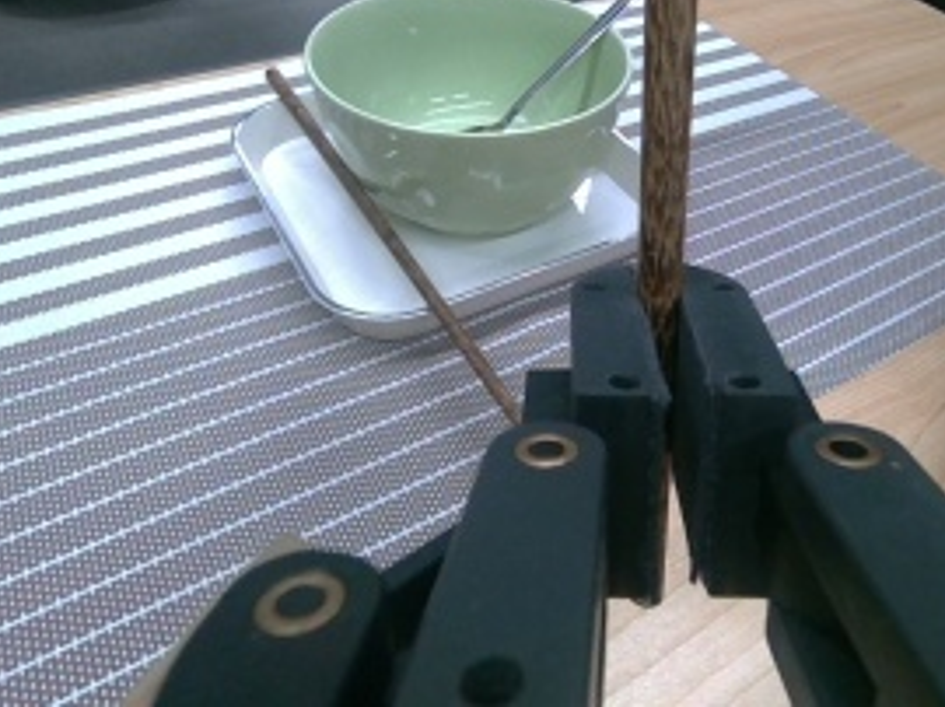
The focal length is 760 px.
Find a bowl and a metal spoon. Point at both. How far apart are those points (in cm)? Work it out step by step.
Bowl: pixel (428, 54), depth ≈ 32.7 cm
Metal spoon: pixel (603, 26), depth ≈ 30.8 cm
Gap across the image ≈ 7.5 cm
Depth gap = 32.7 - 30.8 = 1.9 cm
Distance = √(gap across the image² + depth gap²) = √(7.5² + 1.9²) = 7.7 cm
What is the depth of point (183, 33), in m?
1.579
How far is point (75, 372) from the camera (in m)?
0.245
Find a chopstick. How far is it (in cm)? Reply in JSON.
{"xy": [358, 194], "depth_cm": 28.6}
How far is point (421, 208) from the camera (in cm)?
28.1
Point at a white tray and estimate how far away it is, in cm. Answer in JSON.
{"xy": [488, 271], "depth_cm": 29.2}
